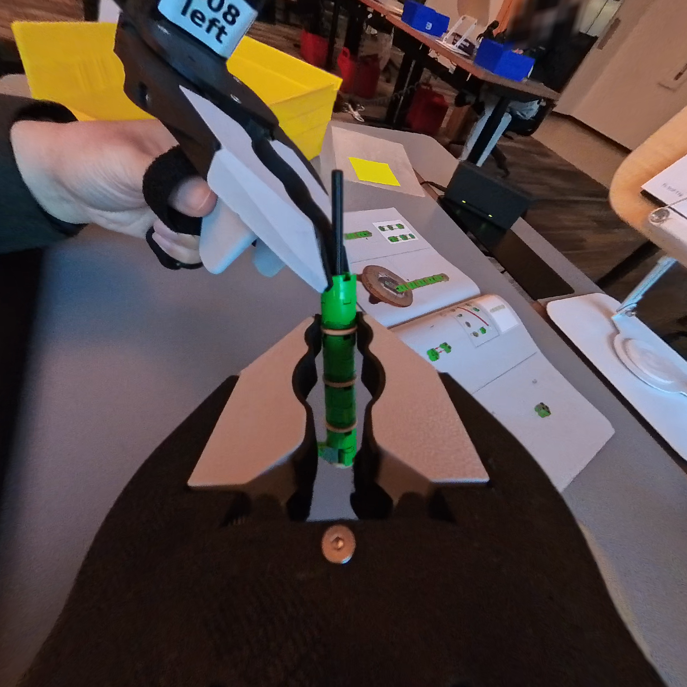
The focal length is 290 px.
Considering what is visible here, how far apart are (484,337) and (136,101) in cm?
31.1

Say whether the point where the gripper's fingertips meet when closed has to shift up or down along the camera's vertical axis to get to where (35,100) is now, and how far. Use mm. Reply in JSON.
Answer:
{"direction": "up", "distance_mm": 140}

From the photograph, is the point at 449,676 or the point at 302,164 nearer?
the point at 449,676

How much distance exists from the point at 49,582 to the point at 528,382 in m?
0.374

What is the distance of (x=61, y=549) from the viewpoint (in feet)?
0.484

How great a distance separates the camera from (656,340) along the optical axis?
39.5 cm

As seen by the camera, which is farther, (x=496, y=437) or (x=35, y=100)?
(x=35, y=100)

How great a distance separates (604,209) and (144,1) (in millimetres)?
4284

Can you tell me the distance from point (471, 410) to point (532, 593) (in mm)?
43

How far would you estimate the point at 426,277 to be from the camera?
35.6cm

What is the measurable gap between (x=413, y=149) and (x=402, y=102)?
271.5 cm

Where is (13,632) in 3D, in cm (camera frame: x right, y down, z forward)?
(-14.7, 12.9, 12.9)

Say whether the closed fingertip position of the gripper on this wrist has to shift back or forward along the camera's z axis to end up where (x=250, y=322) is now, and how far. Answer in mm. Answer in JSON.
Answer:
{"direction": "forward", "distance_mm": 105}

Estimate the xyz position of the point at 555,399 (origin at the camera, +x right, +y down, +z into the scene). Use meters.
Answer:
(0.214, 0.057, 0.291)

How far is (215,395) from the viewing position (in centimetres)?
8.7

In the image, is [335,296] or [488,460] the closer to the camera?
[488,460]

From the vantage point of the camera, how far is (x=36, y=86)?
281 mm

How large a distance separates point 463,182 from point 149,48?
0.476 m

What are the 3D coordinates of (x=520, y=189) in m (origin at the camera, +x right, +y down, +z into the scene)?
(0.281, -0.245, 0.458)

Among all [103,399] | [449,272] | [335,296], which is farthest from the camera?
[449,272]

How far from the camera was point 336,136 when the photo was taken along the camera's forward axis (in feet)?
1.820

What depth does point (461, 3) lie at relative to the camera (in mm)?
1788

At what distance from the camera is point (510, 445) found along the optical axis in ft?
0.235

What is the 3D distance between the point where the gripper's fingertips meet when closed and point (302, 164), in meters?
0.095

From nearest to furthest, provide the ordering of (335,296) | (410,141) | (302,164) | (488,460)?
(488,460) < (335,296) < (302,164) < (410,141)

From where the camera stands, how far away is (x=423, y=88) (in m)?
2.773

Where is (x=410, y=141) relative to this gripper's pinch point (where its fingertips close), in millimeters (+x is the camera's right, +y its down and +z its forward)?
(150, -437, 489)
